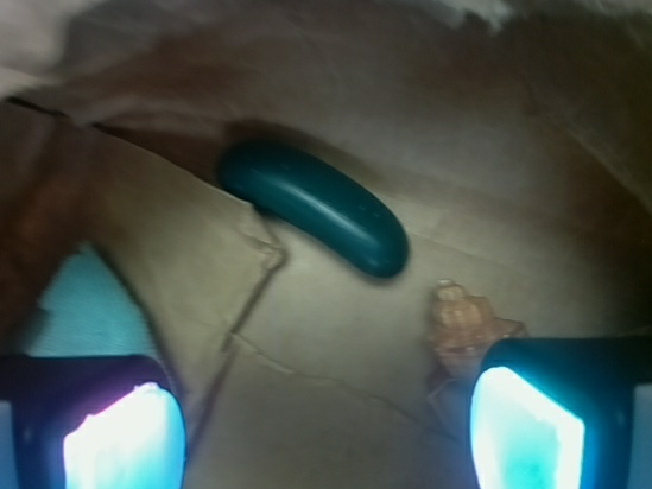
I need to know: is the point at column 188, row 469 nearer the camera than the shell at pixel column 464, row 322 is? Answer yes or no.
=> no
